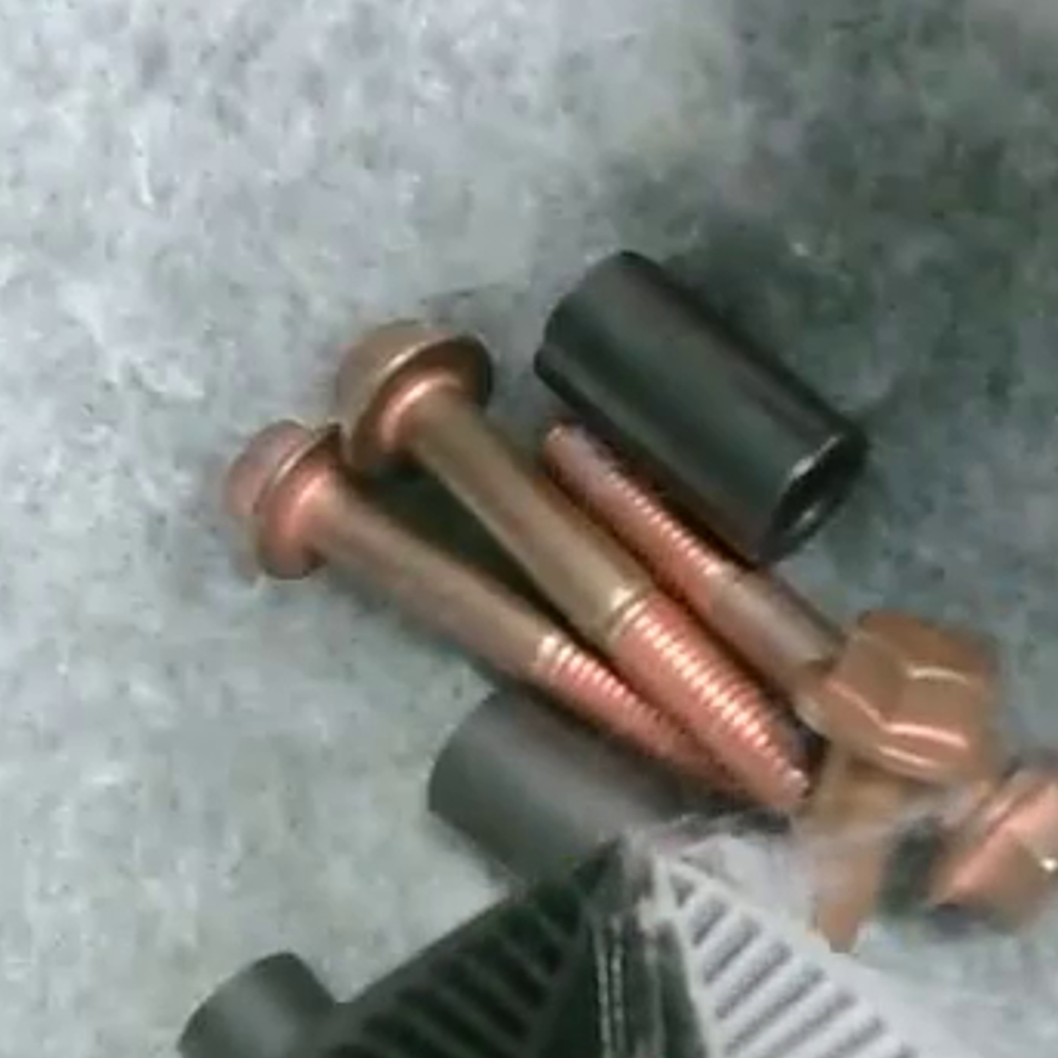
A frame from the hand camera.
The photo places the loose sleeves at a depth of 139 mm.
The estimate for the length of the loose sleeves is 36 mm.
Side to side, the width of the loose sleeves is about 17 mm.
